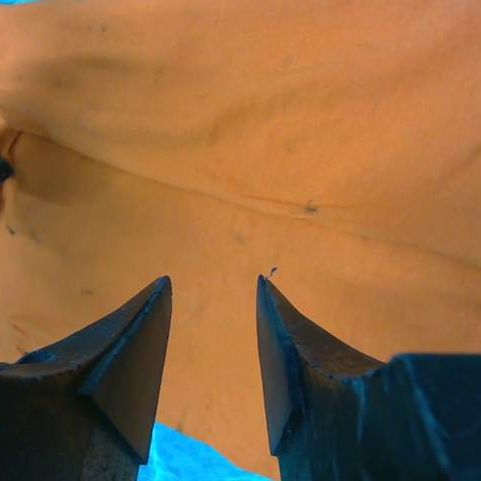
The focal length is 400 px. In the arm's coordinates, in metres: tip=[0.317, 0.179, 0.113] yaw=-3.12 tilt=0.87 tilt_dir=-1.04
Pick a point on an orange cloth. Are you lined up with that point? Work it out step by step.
Orange cloth: pixel (346, 145)
Where the gripper would land, going straight down: (303, 247)
Gap right in the image ≈ 0.023 m
Gap up in the image ≈ 0.058 m
Image right, in the arm's axes = (cos(yaw), sin(yaw)) = (cos(-3.12), sin(-3.12)) = (-1.000, -0.022)
Image up, in the arm's axes = (-sin(yaw), cos(yaw)) = (0.022, -1.000)
Move = gap right × image right + gap up × image up = 0.023 × (-1.000, -0.022) + 0.058 × (0.022, -1.000) = (-0.022, -0.059) m
Goal = tip + move = (0.317, 0.179) + (-0.022, -0.059) = (0.295, 0.120) m
Length of the move = √((-0.022)² + (-0.059)²) = 0.063 m
Lined up (within 0.02 m)? 0.063 ≥ 0.02, so no
